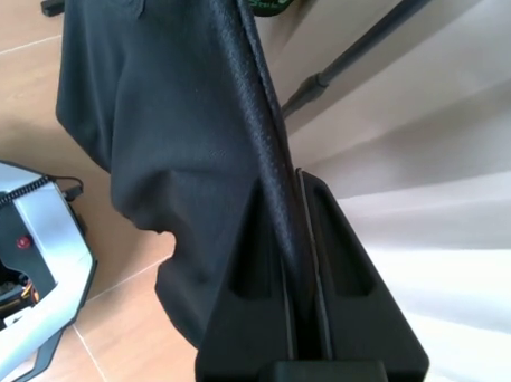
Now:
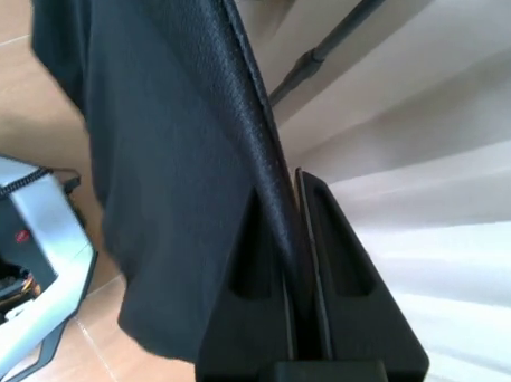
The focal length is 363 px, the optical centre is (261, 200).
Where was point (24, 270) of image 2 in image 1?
[23, 276]
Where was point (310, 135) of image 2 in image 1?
[313, 150]
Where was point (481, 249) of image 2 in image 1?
[480, 274]
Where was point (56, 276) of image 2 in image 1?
[55, 284]
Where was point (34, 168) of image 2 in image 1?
[37, 175]
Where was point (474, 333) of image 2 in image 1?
[471, 356]
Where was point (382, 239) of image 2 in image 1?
[387, 257]
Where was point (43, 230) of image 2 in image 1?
[44, 237]
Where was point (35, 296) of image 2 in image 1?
[33, 303]
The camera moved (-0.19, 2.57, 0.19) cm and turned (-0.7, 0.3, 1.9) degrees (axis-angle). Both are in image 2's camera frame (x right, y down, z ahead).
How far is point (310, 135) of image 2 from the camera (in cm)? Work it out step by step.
Same point in image 1: (313, 150)
Lens distortion: small
Corrected for the turn = (313, 150) rotated by (0.7, -0.3, -1.9) degrees = (309, 144)
Disparity in y = 144 - 135 = 9 px, too small to triangulate
Estimated depth ≈ 101.7 cm
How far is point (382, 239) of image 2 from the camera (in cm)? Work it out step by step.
Same point in image 1: (387, 257)
Lens distortion: small
Corrected for the turn = (387, 257) rotated by (0.7, -0.3, -1.9) degrees = (386, 248)
Disparity in y = 248 - 239 = 9 px, too small to triangulate
Estimated depth ≈ 95.7 cm
